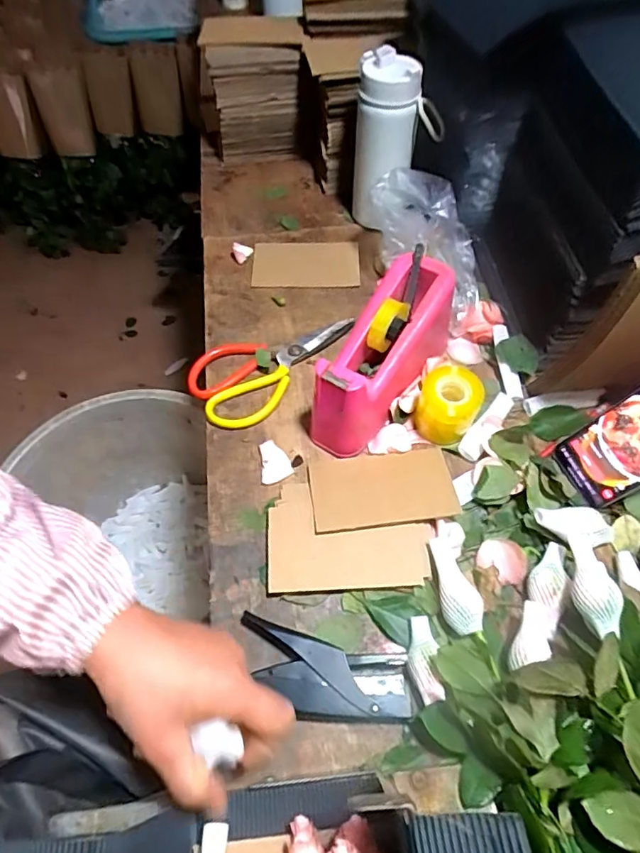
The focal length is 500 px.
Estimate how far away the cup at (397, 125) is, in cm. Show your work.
Endpoints: (386, 44), (377, 230)
Actual size ≈ 22.7 cm
Size in the image = √((386 − 377)² + (230 − 44)²) = 186 px
Distance from the camera = focal length × actual size ÷ size in the image = 500 × 22.7 ÷ 186 = 61.0 cm
